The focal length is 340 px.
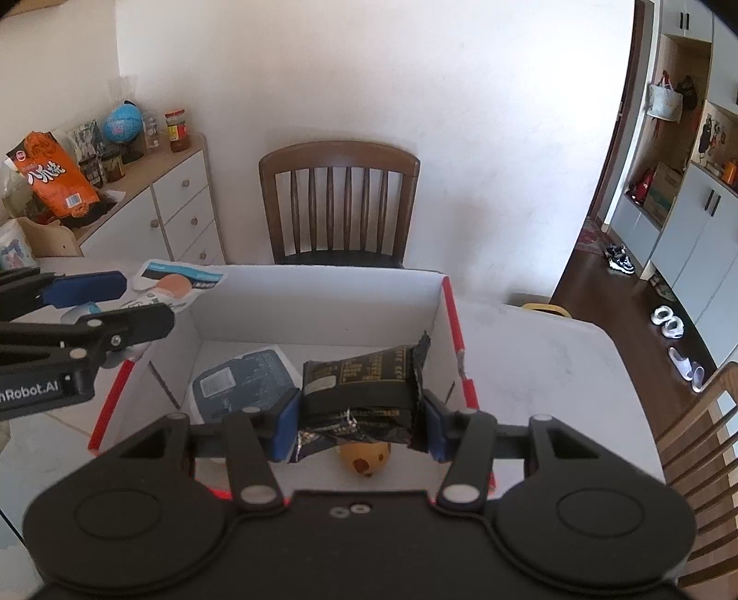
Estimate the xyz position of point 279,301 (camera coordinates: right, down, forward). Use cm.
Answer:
(-8.5, -1.4, 34.7)

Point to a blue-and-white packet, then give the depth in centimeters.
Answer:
(245, 383), 29.5 centimeters

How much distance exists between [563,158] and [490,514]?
44.13 inches

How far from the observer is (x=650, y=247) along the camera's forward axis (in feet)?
5.787

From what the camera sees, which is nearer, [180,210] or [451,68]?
[451,68]

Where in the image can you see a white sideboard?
(152, 208)

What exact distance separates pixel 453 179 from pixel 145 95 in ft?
3.551

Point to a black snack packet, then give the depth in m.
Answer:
(365, 388), 0.128 m

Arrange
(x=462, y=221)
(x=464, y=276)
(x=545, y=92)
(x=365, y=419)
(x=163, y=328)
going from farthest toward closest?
(x=464, y=276)
(x=462, y=221)
(x=545, y=92)
(x=163, y=328)
(x=365, y=419)

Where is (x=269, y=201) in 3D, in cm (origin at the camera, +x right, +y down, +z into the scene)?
(-26.7, -33.1, 93.3)

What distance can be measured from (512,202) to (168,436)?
3.705ft

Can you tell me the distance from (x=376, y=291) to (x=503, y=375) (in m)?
0.183

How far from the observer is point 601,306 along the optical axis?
166.2cm

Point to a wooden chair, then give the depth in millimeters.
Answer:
[339, 203], 1025 millimeters

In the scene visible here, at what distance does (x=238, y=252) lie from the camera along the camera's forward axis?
4.132ft

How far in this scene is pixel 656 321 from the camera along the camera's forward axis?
1.539m

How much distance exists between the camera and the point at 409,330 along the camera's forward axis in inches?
14.74

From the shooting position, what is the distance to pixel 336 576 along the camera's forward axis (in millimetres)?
38

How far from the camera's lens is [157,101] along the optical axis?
0.837 meters

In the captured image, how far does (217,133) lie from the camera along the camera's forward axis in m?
0.929

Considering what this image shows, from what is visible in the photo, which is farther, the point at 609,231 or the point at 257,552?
the point at 609,231
